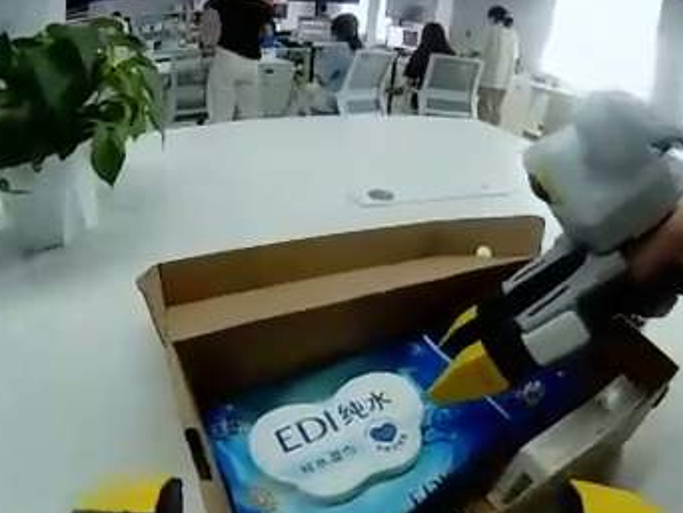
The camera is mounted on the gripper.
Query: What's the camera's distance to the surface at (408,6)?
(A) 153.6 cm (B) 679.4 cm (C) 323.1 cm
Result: C
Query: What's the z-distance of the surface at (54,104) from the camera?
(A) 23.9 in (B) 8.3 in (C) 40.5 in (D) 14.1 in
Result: D
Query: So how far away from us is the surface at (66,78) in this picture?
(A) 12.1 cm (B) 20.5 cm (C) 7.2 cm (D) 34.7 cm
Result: D
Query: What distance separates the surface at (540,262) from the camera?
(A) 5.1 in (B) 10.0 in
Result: B
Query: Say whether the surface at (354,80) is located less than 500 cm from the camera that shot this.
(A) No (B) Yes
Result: B
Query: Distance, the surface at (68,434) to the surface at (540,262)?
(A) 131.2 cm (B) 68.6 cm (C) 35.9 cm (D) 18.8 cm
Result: C
